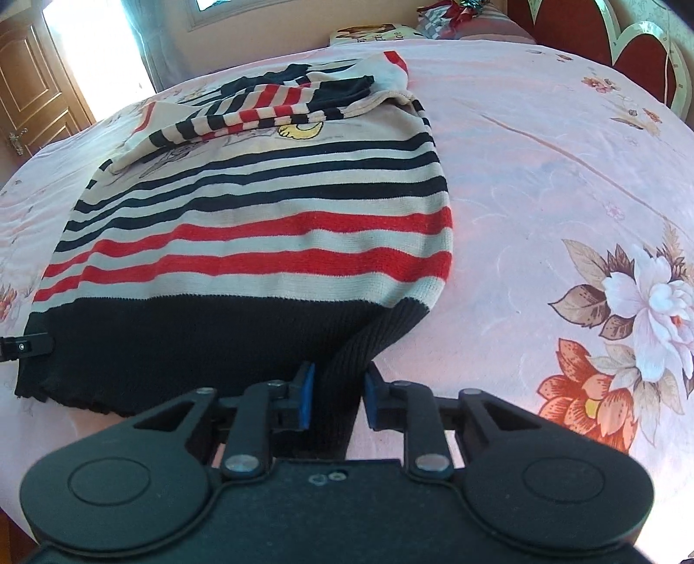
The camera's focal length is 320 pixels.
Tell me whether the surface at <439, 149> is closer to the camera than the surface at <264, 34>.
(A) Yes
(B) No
A
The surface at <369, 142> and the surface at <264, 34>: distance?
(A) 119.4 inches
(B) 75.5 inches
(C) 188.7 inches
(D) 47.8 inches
B
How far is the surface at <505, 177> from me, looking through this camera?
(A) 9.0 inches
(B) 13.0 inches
A
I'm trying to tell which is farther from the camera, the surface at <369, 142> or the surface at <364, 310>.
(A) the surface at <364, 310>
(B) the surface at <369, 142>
B
